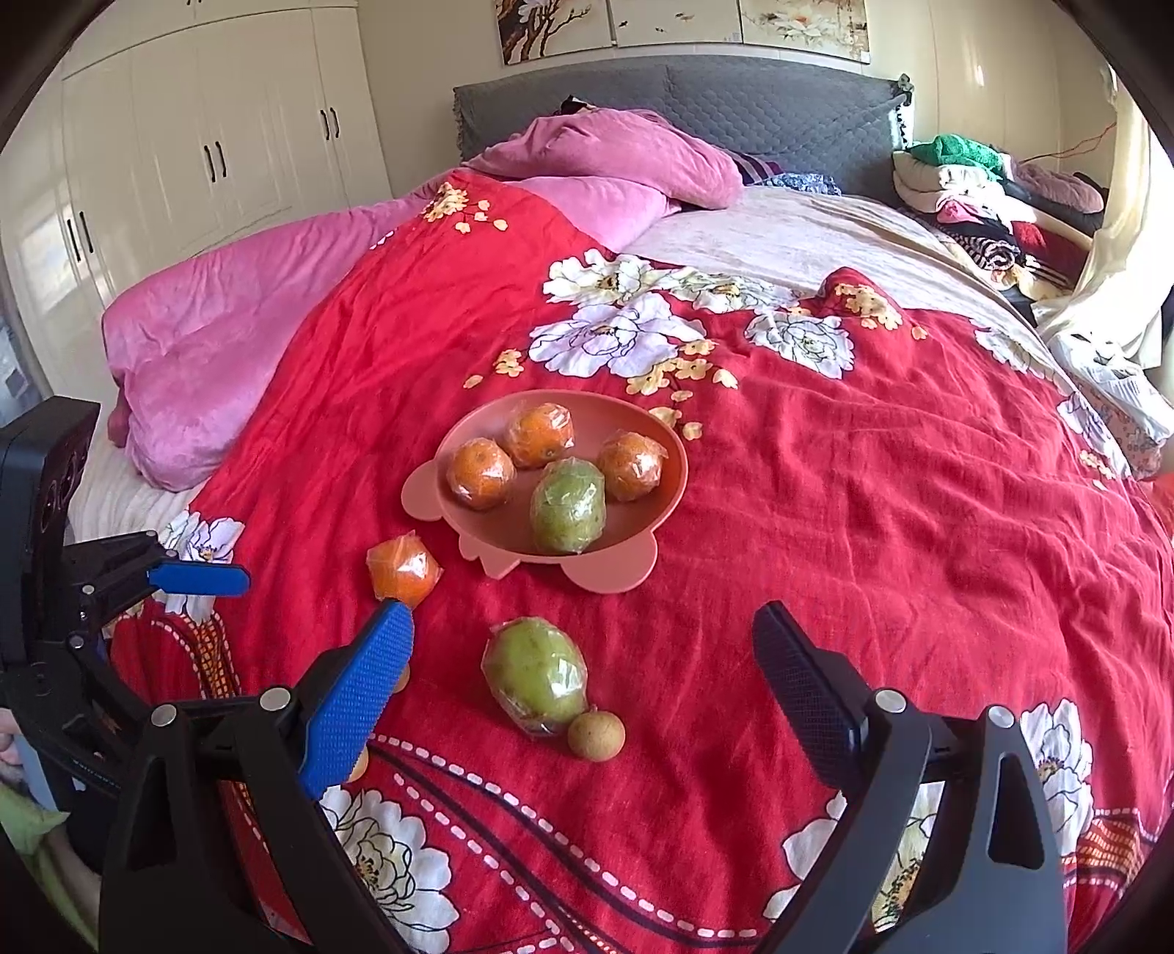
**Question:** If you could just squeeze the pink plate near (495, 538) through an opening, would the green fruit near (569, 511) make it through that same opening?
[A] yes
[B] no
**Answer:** [A]

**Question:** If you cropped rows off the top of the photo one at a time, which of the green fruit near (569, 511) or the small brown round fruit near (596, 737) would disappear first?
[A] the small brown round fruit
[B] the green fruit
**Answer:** [B]

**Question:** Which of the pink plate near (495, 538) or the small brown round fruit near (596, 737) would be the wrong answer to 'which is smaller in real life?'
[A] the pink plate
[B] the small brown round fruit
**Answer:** [A]

